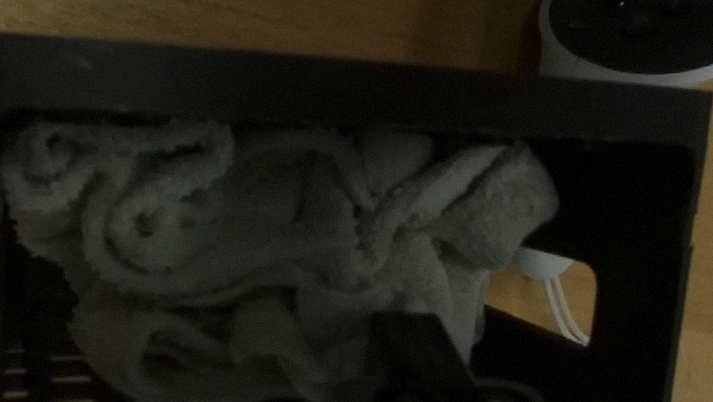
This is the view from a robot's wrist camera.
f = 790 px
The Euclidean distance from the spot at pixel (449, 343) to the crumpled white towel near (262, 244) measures 2 in.
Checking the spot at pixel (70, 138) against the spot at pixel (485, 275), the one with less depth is the spot at pixel (70, 138).
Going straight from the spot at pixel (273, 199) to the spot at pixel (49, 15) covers 4 in.
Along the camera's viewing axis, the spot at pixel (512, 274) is 12 in out.
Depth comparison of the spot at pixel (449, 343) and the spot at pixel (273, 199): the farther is the spot at pixel (273, 199).
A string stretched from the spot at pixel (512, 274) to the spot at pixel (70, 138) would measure 8 in.
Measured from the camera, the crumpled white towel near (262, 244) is 7 in away.
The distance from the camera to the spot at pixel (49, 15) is 9 in.
